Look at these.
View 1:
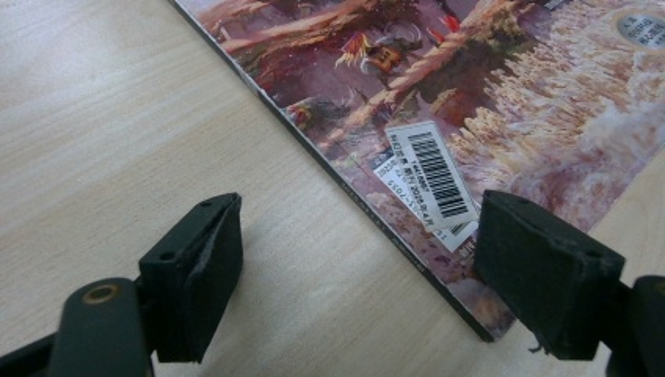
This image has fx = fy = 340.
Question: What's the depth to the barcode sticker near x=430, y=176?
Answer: about 11.4 centimeters

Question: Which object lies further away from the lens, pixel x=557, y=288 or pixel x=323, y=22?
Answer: pixel x=323, y=22

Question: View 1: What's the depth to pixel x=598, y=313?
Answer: about 6.1 centimeters

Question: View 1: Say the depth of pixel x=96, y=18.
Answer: about 14.9 centimeters

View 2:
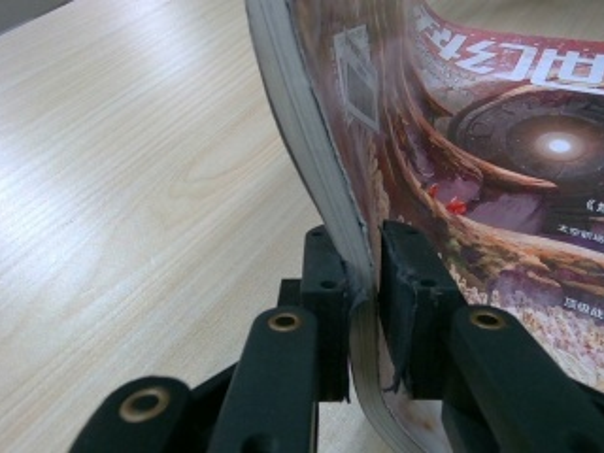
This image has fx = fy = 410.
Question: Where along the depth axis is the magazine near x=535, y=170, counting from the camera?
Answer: about 18.1 centimeters

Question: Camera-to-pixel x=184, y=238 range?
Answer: about 20.3 centimeters

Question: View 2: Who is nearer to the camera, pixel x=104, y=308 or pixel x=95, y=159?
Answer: pixel x=104, y=308

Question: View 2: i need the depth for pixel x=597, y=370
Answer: about 11.0 centimeters

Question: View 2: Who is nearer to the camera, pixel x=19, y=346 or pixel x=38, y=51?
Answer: pixel x=19, y=346

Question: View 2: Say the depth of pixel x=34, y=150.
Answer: about 27.7 centimeters

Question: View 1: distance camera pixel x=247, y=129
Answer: about 12.7 centimeters

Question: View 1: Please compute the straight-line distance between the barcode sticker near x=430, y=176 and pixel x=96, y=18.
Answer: about 15.8 centimeters

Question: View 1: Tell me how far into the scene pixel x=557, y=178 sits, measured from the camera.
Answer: about 11.8 centimeters

